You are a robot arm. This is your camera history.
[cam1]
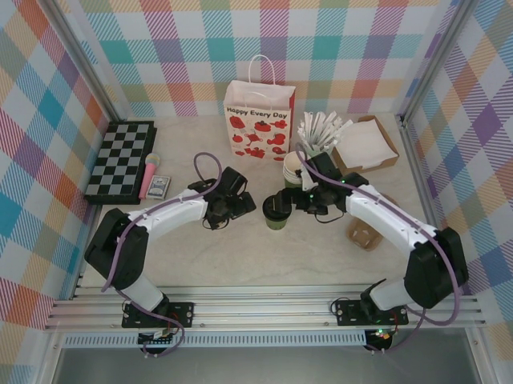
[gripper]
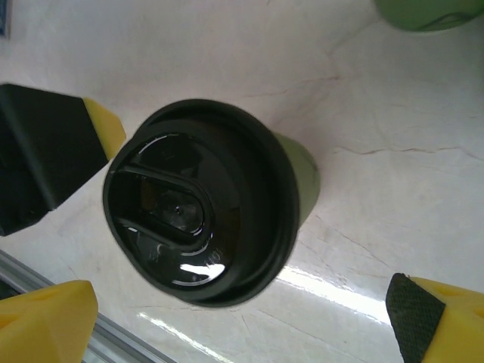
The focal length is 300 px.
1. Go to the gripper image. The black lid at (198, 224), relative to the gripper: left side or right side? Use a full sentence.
In the photo, the black lid at (198, 224) is found to the left of the gripper.
